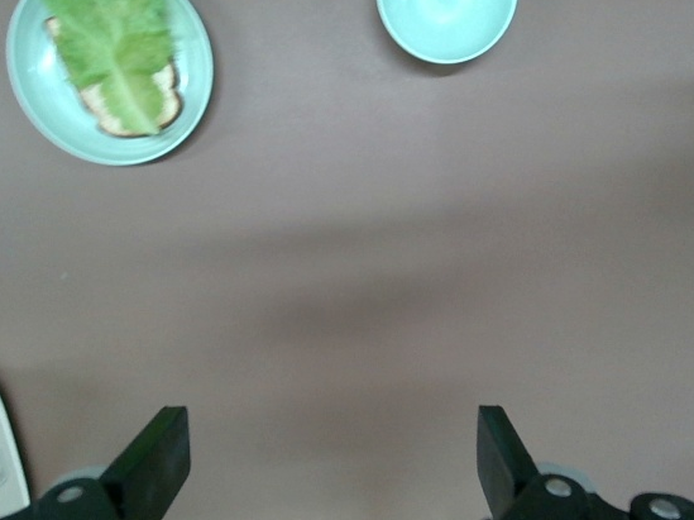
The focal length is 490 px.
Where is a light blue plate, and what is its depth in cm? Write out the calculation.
Pixel: (48, 99)
Edges: (8, 61), (213, 61)
Span in the image = 213 - 8 = 205 px
Actual span ≈ 20.5 cm
Distance from the camera = focal length * actual span / span in the image = 490 * 20.5 / 205 = 49.0 cm
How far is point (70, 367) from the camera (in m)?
0.572
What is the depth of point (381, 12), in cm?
47.4
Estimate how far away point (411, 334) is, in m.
0.580
